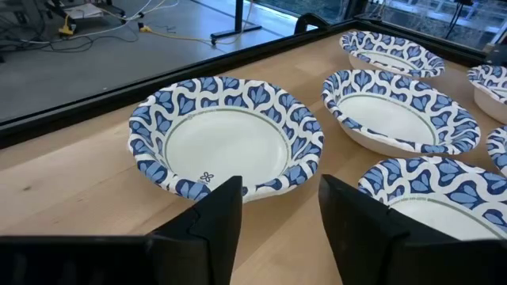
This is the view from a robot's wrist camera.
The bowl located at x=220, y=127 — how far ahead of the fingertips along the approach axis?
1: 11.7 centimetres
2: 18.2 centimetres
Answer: 2: 18.2 centimetres
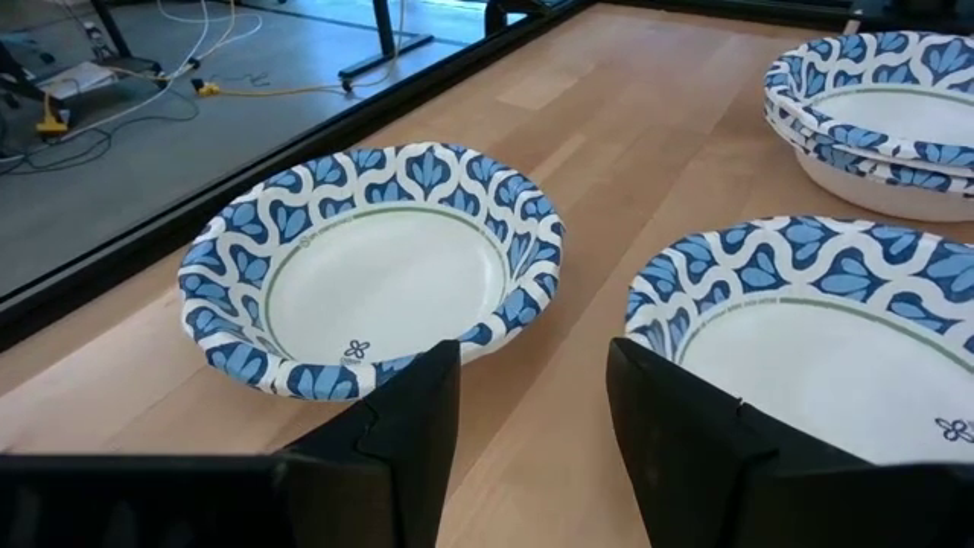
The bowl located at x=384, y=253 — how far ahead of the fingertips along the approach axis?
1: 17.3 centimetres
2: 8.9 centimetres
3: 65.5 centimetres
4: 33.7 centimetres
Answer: 1: 17.3 centimetres
